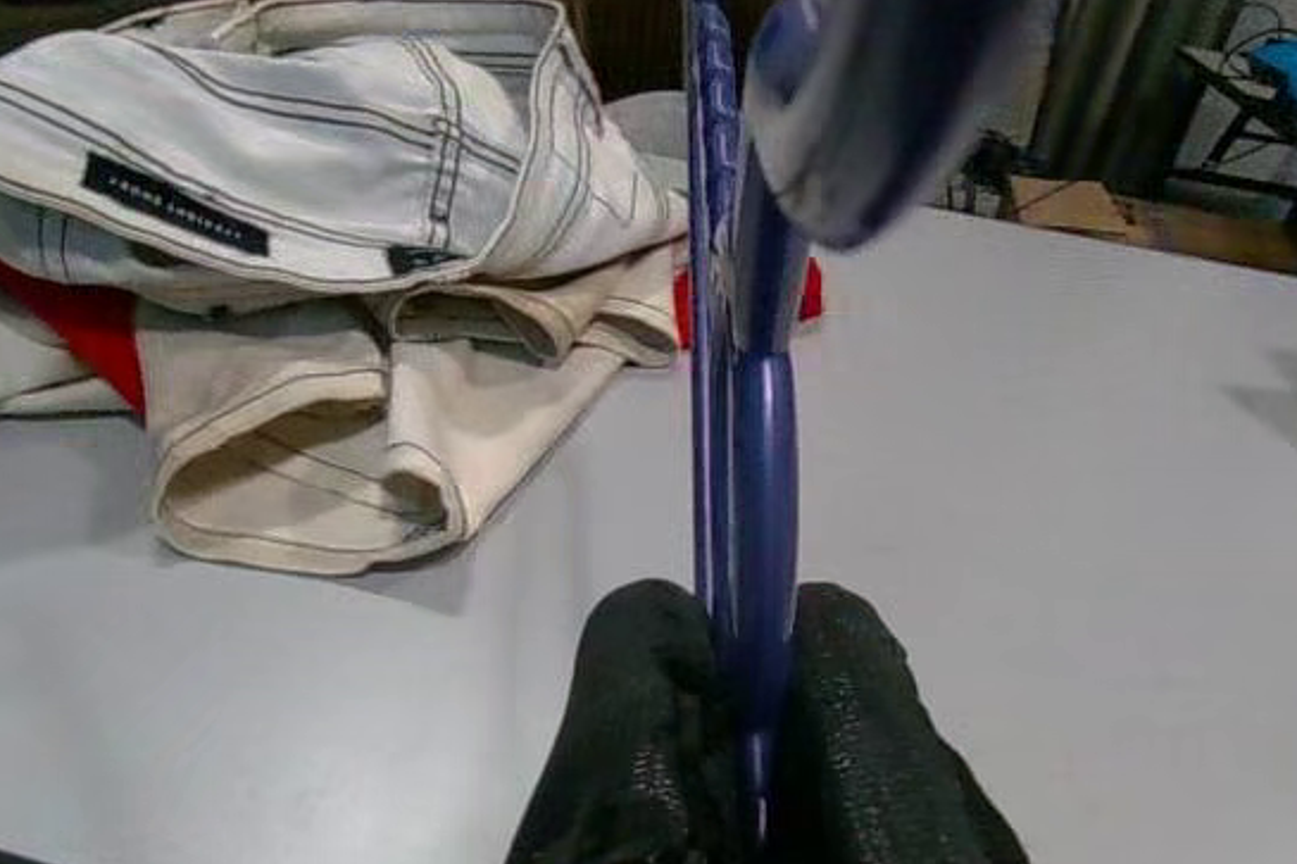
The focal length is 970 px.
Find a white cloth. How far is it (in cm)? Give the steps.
Position in the image: (322, 453)
Opposite edges: (158, 449), (591, 400)
Size in pixels = √((591 − 158)² + (449 − 400)²) = 436 px
Actual size ≈ 16.2 cm
Depth = focal length × actual size / size in pixels = 970 × 16.2 / 436 = 36.0 cm
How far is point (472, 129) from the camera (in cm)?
39.7
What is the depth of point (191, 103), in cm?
33.9
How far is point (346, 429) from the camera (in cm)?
34.5
